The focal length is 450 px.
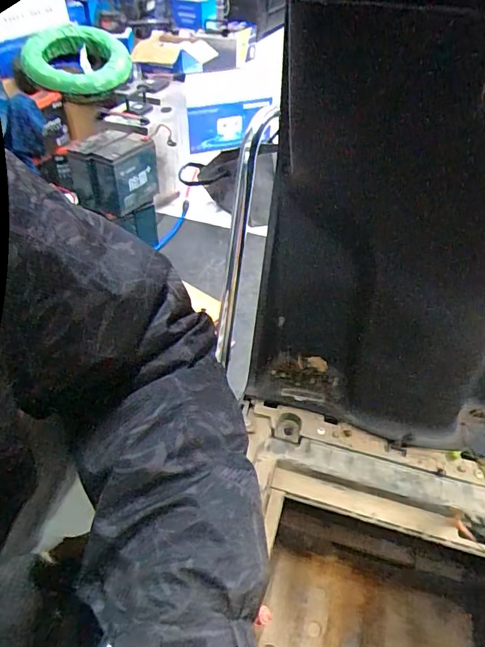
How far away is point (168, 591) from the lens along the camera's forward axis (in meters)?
0.246

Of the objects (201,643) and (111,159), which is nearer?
(201,643)

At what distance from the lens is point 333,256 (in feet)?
1.871

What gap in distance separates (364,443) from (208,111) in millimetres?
1575

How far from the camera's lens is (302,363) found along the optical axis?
0.625 meters

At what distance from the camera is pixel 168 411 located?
0.980 feet

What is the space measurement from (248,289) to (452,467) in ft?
2.817

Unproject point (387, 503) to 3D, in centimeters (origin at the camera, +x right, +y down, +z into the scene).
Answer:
(16.9, 20.9, 52.0)

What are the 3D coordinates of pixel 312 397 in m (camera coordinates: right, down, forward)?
(0.092, 0.098, 0.590)

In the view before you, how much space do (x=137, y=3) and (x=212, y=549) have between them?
2479mm

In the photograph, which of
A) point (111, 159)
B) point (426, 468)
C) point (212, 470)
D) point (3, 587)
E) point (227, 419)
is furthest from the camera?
point (111, 159)

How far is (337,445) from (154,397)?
1.057 feet

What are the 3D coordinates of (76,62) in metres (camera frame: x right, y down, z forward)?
(-0.565, -0.889, 1.526)

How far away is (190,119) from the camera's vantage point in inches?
69.50

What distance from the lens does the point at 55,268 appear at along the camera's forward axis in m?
0.253

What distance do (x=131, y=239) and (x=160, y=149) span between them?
1259 mm

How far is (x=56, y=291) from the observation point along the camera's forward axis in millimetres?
255

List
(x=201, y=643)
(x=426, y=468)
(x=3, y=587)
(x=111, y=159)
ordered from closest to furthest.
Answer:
(x=201, y=643), (x=426, y=468), (x=3, y=587), (x=111, y=159)

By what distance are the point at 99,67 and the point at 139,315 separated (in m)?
1.631

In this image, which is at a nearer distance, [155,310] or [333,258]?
[155,310]

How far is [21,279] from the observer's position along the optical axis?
9.74 inches

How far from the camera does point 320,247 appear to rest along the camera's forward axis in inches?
22.66

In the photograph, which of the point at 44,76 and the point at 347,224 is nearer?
the point at 347,224
